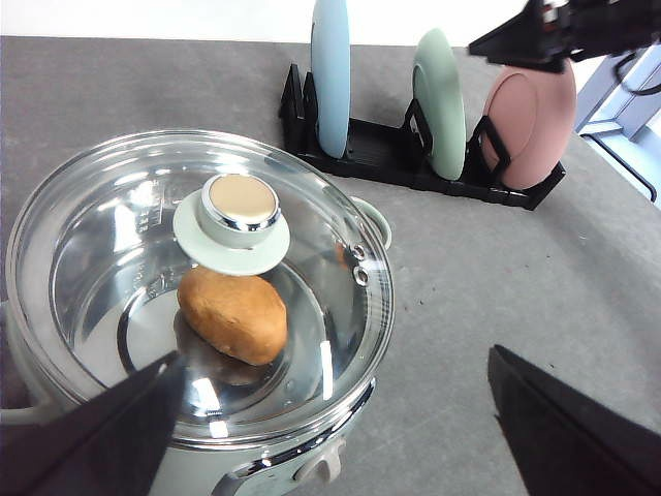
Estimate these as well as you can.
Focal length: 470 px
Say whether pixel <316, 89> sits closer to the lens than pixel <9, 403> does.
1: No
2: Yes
1
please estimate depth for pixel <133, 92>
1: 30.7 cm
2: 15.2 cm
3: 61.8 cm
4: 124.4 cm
3
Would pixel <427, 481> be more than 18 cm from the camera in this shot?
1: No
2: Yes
2
